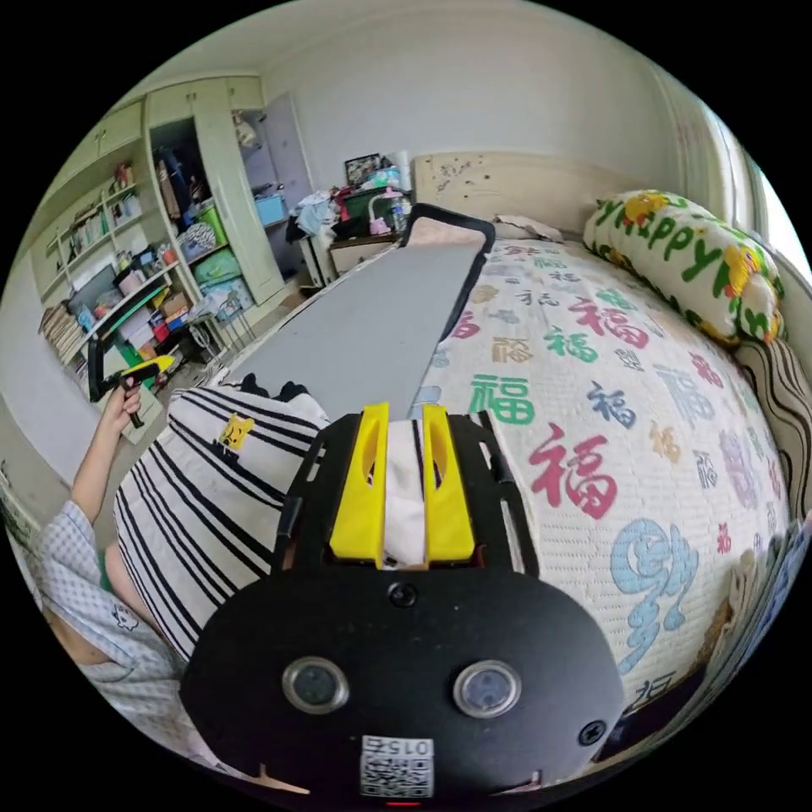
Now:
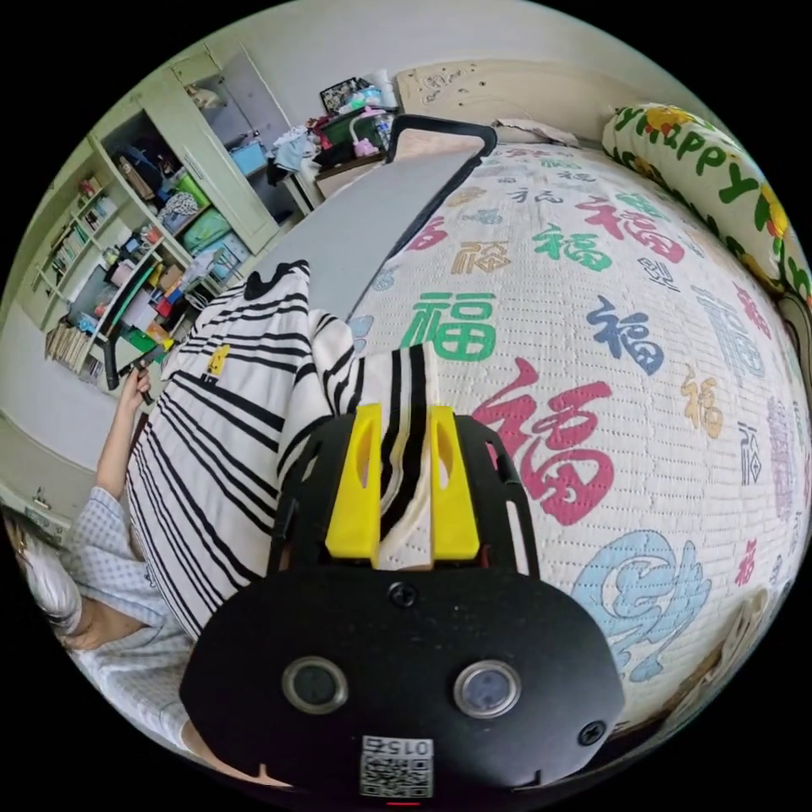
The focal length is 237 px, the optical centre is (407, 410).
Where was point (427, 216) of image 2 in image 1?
[460, 310]
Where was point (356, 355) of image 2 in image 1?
hidden
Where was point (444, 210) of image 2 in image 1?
[471, 305]
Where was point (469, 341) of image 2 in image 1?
[517, 411]
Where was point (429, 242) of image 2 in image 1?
[467, 333]
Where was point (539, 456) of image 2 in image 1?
[574, 480]
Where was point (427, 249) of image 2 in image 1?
[468, 339]
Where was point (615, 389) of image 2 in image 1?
[609, 439]
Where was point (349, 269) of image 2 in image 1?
[406, 344]
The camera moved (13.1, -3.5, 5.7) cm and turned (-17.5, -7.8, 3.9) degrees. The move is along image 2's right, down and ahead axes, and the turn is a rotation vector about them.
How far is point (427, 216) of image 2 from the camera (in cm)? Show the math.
In image 1: (460, 310)
Lens distortion: too large to triangulate
Estimated depth ≈ 35.4 cm
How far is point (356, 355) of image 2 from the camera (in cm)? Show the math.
In image 1: hidden, so can't triangulate
Estimated depth ≈ 25.0 cm
